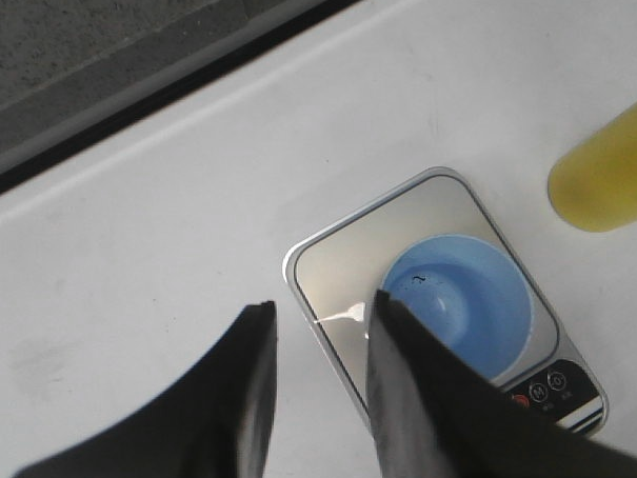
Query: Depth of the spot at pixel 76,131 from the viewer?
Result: 0.391 m
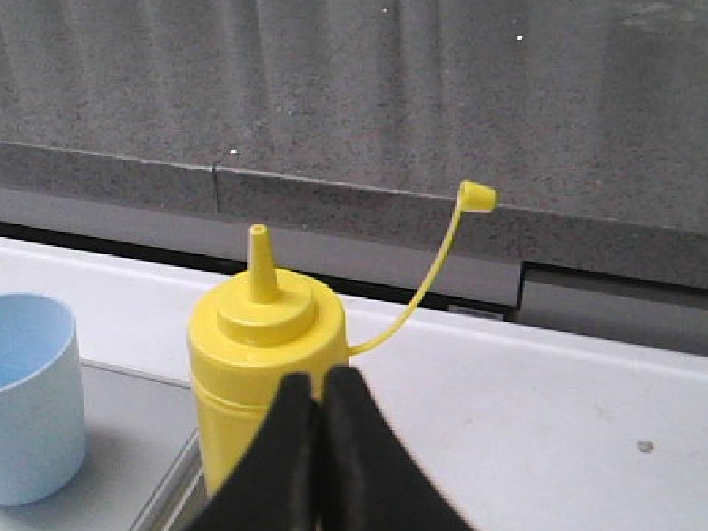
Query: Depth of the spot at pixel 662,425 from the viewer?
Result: 0.476 m
